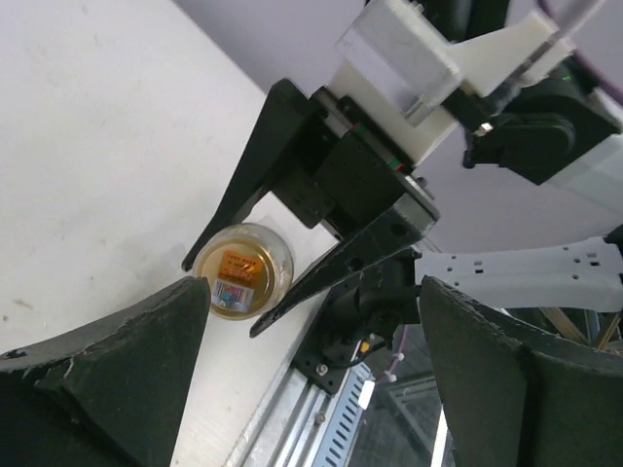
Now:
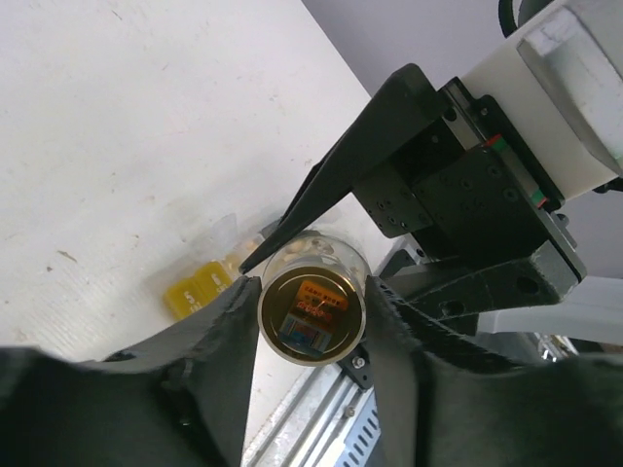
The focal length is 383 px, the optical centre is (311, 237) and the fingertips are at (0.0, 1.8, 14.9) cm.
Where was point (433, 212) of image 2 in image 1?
[333, 194]
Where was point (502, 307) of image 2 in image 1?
[389, 253]
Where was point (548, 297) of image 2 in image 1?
[413, 235]
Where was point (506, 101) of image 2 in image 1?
[357, 97]
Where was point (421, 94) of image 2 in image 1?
[295, 98]
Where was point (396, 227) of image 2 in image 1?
[313, 216]
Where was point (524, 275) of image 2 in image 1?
[394, 222]
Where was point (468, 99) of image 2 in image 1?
[334, 101]
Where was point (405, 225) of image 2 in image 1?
[318, 212]
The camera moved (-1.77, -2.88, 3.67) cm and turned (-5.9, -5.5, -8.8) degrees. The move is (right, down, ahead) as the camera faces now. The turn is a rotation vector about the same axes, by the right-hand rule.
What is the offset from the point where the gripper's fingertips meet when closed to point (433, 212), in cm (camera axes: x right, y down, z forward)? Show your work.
In image 1: (333, 194)
Lens distortion: small
With the camera's turn undone = (333, 194) rotated by (5.9, 5.5, 8.8) degrees = (380, 160)
Disparity in x = 380 - 433 = -53 px
Pixels from centre = 380 - 311 = 69 px
Depth = (focal length * move right - pixels from centre * move ahead) / disparity = (383 * (-1.77) - 69 * 3.67) / (-53) = (-677.91 - 253.23) / (-53) = -931.14 / (-53) = 17.6 cm
Right of the camera = (x - centre x) * depth / focal length = (433 - 311) * 17.6 / 383 = 5.6 cm
Down from the camera = (y - centre y) * depth / focal length = (212 - 237) * 17.6 / 383 = -1.1 cm
From the fingertips = (right, down, depth) - fingertips = (5.6, -1.1, 17.6) - (0.0, 1.8, 14.9) = (5.6, -2.9, 2.7) cm
If I closed now, would that point be between the fingertips? no
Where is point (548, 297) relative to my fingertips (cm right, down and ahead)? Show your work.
In image 1: (413, 235)
Lens distortion: small
With the camera's turn undone = (413, 235) rotated by (5.9, 5.5, 8.8) degrees = (456, 214)
Disparity in x = 456 - 548 = -92 px
Pixels from centre = 456 - 311 = 145 px
Depth = (focal length * move right - pixels from centre * move ahead) / disparity = (383 * (-1.77) - 145 * 3.67) / (-92) = (-677.91 - 532.15) / (-92) = -1210.06 / (-92) = 13.2 cm
Right of the camera = (x - centre x) * depth / focal length = (548 - 311) * 13.2 / 383 = 8.2 cm
Down from the camera = (y - centre y) * depth / focal length = (297 - 237) * 13.2 / 383 = 2.1 cm
From the fingertips = (right, down, depth) - fingertips = (8.2, 2.1, 13.2) - (0.0, 1.8, 14.9) = (8.2, 0.3, -1.7) cm
If I closed now, would that point be between the fingertips? no
